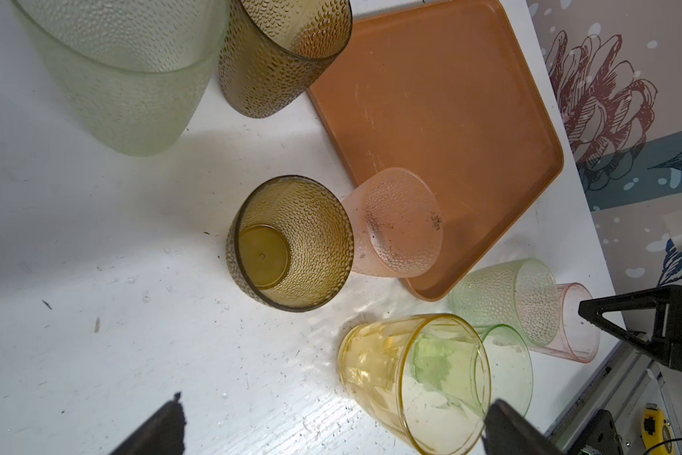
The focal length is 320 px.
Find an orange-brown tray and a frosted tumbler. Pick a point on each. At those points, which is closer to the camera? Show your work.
Orange-brown tray: at (428, 102), depth ~ 37.1 cm
Frosted tumbler: at (122, 82), depth ~ 12.4 cm
Depths: 12.4 < 37.1
Answer: frosted tumbler
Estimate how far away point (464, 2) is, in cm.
43.6
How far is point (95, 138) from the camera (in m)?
0.21
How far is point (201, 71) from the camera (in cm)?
14.0
